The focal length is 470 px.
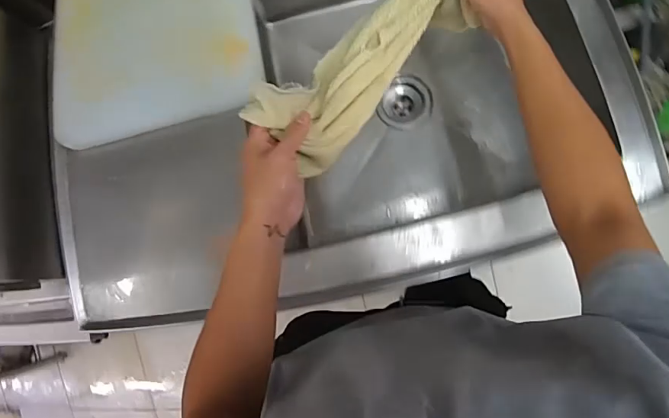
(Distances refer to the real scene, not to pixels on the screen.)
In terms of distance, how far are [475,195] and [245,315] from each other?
1.944 ft

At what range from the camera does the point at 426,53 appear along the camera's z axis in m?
0.902

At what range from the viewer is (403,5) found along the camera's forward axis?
454 millimetres

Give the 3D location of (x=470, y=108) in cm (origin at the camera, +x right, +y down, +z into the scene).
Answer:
(27.9, -19.9, 91.0)

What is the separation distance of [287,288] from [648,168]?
0.533 meters

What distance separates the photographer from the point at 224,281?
1.497 feet

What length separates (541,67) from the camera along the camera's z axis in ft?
1.368

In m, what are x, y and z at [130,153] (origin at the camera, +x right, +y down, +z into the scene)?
(-0.330, -0.081, 0.705)

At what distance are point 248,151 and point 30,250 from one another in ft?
1.615

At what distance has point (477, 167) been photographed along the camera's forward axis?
893 millimetres

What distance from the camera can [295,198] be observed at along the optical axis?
0.477 metres

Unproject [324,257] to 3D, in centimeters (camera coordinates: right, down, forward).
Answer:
(-1.2, 6.2, 59.5)

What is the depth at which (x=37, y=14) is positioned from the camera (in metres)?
0.701

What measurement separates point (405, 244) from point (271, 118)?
0.775 feet

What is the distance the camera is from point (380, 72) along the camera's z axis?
1.594 ft

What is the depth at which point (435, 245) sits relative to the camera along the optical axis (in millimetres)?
591
